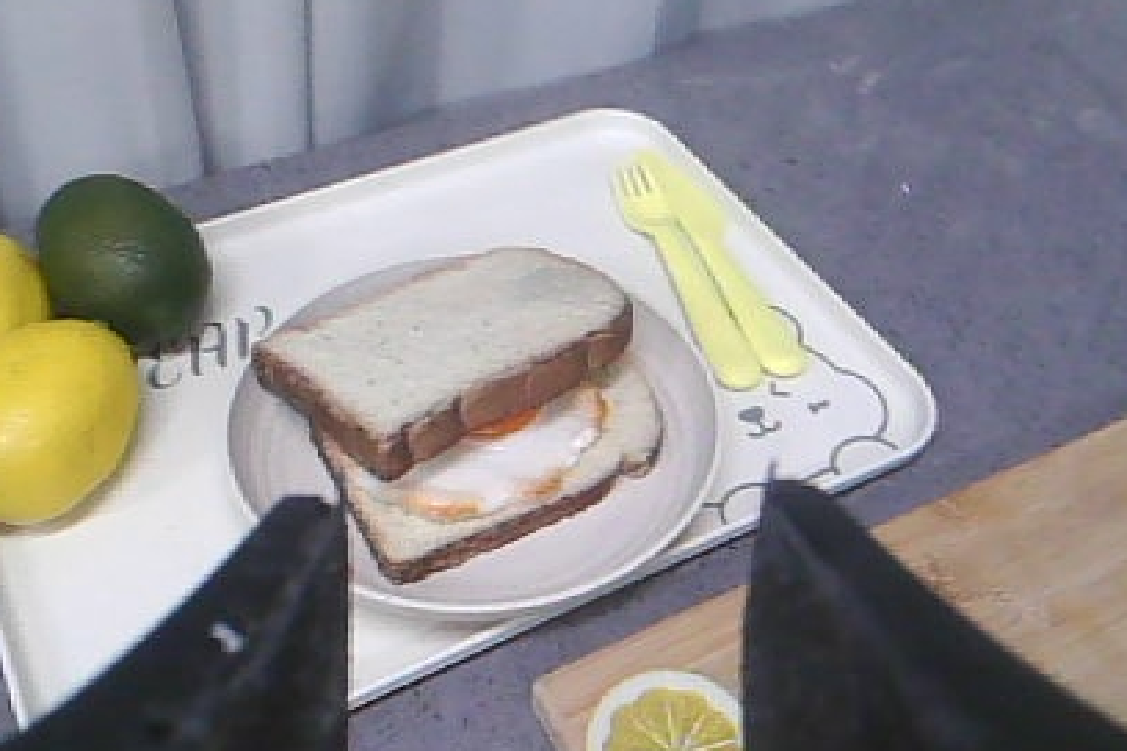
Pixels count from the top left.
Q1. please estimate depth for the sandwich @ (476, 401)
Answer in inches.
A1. Somewhere near 19.6 inches.

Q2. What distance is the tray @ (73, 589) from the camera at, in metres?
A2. 0.500 metres or so.

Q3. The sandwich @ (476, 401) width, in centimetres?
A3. roughly 12.7 centimetres

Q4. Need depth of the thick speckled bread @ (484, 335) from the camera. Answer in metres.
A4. It's about 0.529 metres away.

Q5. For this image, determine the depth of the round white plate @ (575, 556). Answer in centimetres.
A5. I'd estimate 51.1 centimetres.

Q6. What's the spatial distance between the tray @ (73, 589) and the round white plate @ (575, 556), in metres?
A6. Best guess: 0.185 metres.

